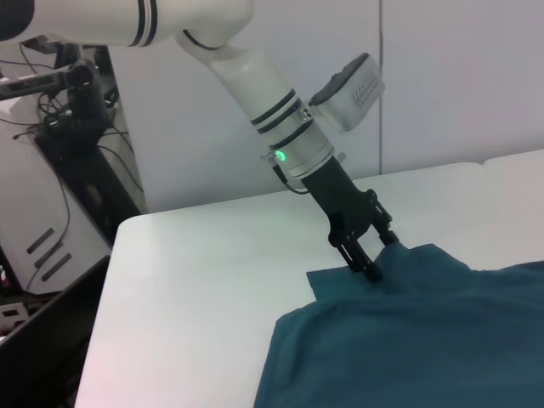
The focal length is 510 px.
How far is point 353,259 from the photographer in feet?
1.991

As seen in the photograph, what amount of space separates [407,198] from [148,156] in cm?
40.5

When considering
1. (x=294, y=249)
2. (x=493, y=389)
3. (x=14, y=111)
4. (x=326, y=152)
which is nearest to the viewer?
(x=493, y=389)

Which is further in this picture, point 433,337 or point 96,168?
point 96,168

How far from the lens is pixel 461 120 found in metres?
0.827

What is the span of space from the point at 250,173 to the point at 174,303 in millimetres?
292

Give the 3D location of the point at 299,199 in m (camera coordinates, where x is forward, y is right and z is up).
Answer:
(0.815, 0.035, 0.010)

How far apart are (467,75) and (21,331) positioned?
706 millimetres

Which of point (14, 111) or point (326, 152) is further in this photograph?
point (14, 111)

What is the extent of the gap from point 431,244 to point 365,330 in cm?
17.1

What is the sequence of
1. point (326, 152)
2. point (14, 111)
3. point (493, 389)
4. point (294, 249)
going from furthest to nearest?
point (14, 111) > point (294, 249) > point (326, 152) > point (493, 389)

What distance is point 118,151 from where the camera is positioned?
5.794 ft

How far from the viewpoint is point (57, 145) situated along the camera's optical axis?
1603mm

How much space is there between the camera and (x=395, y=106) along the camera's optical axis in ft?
2.615

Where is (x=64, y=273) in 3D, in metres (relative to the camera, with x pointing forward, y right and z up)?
(1.834, -0.753, -0.240)

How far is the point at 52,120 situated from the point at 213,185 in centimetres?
91.8

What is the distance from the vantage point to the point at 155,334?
0.571m

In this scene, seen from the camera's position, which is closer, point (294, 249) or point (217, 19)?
point (217, 19)

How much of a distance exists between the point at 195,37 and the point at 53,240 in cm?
147.6

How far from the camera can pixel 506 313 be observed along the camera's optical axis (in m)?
0.532

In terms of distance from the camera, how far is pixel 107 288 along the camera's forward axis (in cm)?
65.8

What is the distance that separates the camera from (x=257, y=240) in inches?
28.28

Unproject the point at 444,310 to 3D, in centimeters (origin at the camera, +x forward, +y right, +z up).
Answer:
(54.4, 17.5, -11.1)
